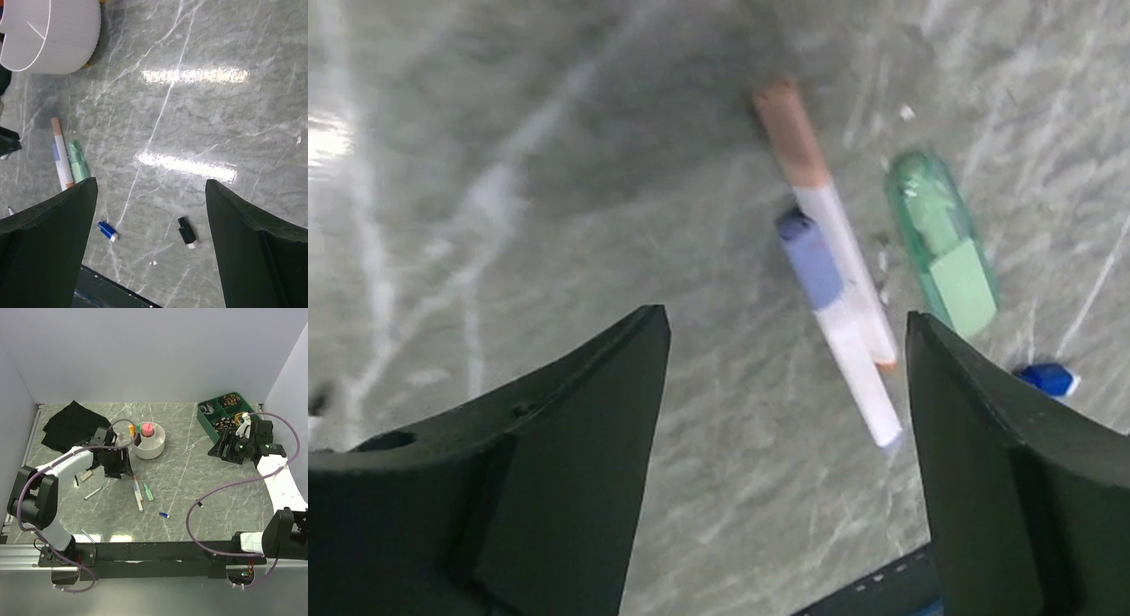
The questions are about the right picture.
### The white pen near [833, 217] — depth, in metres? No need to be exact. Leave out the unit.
0.20

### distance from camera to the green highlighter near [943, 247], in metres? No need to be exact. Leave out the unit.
0.23

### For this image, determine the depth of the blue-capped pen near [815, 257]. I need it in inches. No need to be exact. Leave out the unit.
8

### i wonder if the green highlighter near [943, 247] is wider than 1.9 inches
Nope

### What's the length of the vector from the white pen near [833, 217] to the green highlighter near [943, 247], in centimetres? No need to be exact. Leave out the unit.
5

